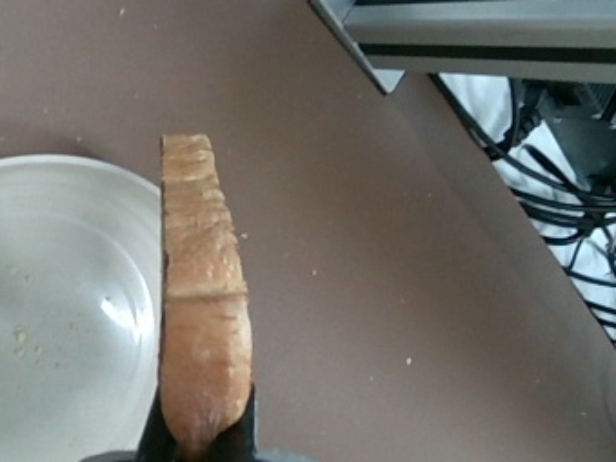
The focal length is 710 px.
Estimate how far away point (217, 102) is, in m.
0.369
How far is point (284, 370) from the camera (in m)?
0.424
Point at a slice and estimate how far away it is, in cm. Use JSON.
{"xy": [202, 313], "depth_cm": 13.8}
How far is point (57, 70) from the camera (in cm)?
31.6
